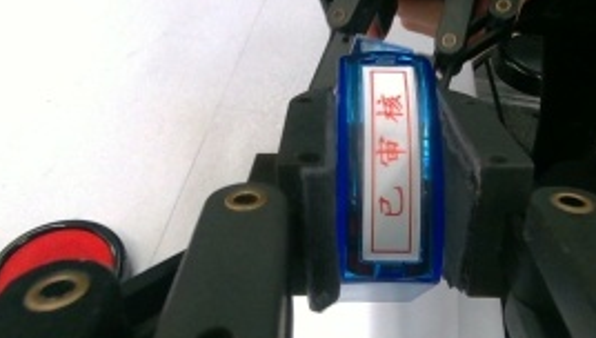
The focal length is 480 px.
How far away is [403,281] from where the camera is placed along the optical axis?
0.10 m

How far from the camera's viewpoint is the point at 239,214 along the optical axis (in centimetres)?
7.8

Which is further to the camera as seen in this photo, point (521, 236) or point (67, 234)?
point (67, 234)

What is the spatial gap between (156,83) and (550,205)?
35.0 centimetres

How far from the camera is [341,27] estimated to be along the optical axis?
0.599 feet

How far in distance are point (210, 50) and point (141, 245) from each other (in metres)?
0.20

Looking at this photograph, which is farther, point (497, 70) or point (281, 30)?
point (497, 70)

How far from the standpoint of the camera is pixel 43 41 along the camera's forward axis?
0.42 m

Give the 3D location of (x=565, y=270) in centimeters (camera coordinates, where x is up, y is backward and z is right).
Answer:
(-1.4, -6.3, 3.7)

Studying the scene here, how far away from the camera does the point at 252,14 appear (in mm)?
454

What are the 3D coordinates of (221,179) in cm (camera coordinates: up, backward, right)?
(-0.7, -32.0, -4.9)

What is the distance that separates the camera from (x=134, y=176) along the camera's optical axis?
12.58 inches

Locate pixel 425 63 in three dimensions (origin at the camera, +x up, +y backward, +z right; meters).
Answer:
(0.025, -0.109, 0.030)

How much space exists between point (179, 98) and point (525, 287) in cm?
32.8

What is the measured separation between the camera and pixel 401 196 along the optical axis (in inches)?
3.89

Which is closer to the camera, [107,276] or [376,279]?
[107,276]

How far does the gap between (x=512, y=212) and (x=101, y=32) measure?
41.9 centimetres

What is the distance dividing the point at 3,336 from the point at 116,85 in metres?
0.35

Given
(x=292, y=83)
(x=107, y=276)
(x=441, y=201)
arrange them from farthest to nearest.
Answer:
(x=292, y=83) → (x=441, y=201) → (x=107, y=276)

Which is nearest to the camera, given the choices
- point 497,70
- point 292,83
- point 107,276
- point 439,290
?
point 107,276

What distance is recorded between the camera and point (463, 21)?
163mm

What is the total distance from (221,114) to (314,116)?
266 millimetres

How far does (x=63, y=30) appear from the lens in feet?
1.40
